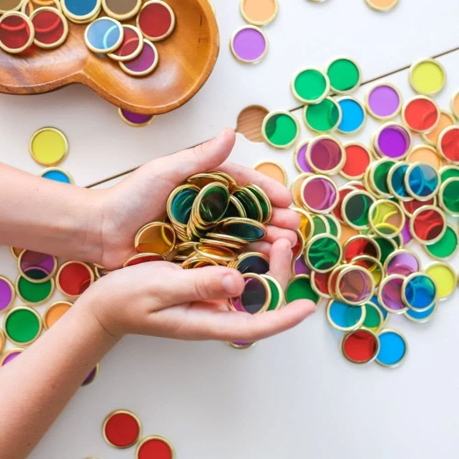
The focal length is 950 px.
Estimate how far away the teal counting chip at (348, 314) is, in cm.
48.0
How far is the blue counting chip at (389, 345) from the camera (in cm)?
48.4
